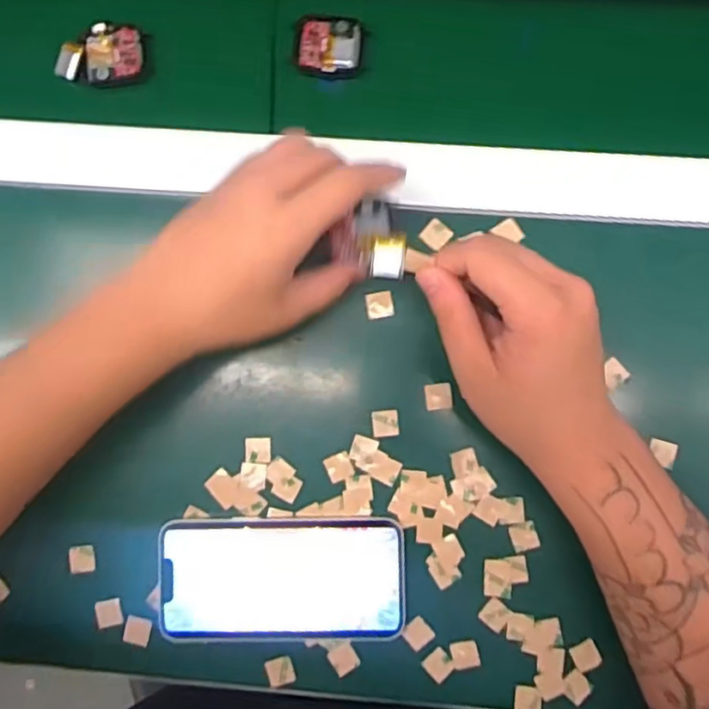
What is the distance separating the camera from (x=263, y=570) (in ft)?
1.305

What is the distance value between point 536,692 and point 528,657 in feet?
0.066

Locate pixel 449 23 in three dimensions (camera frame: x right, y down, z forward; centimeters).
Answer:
(7.3, -25.3, 49.7)

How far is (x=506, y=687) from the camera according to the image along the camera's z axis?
1.297 ft

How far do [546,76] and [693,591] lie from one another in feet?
1.230

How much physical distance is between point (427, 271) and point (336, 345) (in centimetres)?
10.2

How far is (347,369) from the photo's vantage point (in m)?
0.404

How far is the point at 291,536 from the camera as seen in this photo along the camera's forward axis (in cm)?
39.7

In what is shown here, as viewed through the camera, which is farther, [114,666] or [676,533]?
[114,666]

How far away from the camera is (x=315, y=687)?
399mm

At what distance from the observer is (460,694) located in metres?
0.397

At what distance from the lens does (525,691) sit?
395 mm

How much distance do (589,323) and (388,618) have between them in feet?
0.686

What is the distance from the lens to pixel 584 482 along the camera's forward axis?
32.8 cm

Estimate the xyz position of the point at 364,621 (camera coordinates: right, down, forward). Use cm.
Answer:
(0.6, 16.0, 39.3)

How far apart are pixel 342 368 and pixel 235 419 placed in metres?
0.074

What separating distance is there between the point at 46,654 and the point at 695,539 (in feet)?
1.255

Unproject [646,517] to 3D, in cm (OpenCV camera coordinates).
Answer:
(14.5, 8.1, 32.6)

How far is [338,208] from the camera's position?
33.0 centimetres

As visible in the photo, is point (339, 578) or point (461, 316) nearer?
point (461, 316)

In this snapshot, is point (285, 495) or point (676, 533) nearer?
point (676, 533)
